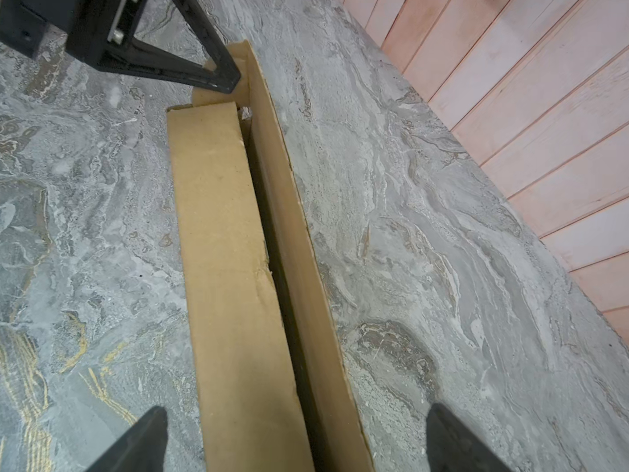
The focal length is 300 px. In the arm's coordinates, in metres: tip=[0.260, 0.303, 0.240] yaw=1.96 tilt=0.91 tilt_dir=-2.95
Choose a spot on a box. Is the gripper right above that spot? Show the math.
Box: pixel (222, 266)
Spot straight below the gripper: (263, 412)
Offset right in the image ≈ -0.026 m
Offset up in the image ≈ 0.069 m
Image right, in the arm's axes = (cos(yaw), sin(yaw)) = (cos(1.96), sin(1.96)) = (-0.379, 0.925)
Image up, in the arm's axes = (-sin(yaw), cos(yaw)) = (-0.925, -0.379)
Move = offset right · image right + offset up · image up = -0.026 · (-0.379, 0.925) + 0.069 · (-0.925, -0.379) = (-0.054, -0.050) m
New position = tip + move = (0.260, 0.303) + (-0.054, -0.050) = (0.206, 0.253) m
Length of the move = √((-0.054)² + (-0.050)²) = 0.074 m
Lined up (within 0.02 m)? 0.074 ≥ 0.02, so no
